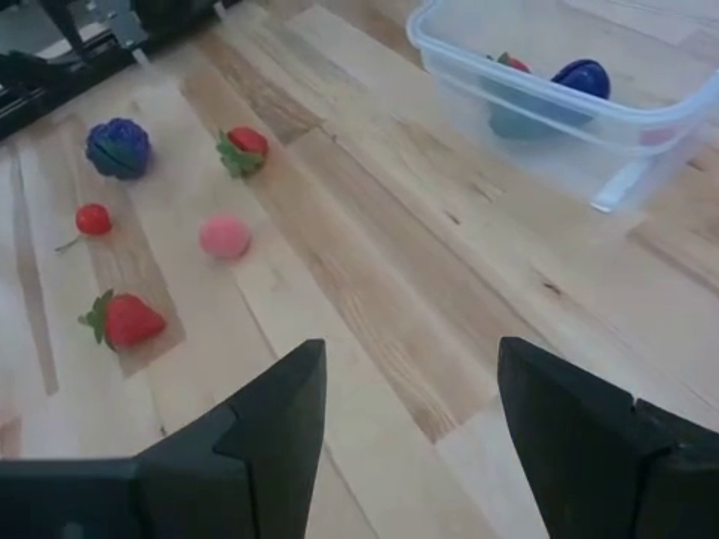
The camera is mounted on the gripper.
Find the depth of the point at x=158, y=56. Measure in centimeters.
55.9 cm.

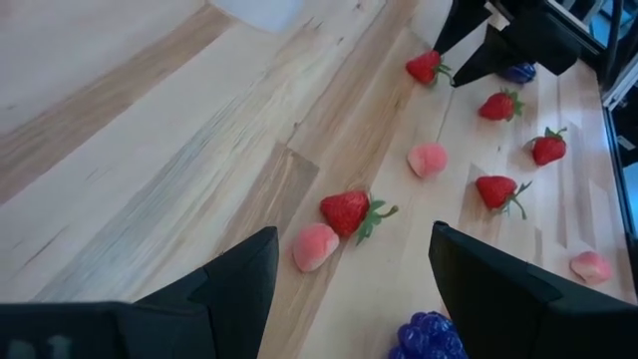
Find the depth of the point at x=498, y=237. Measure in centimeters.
30.1 cm.

